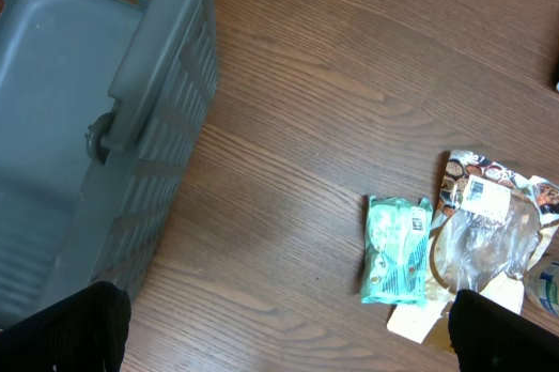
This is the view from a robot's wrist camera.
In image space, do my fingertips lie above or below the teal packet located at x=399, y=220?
Below
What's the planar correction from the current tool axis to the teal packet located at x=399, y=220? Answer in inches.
5.0 in right and 5.5 in down
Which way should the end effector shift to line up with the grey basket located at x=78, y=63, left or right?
Left
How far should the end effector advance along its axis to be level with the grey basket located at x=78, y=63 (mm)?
329 mm
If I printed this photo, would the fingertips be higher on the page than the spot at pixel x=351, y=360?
Yes
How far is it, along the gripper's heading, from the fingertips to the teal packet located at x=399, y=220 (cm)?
26.0 cm
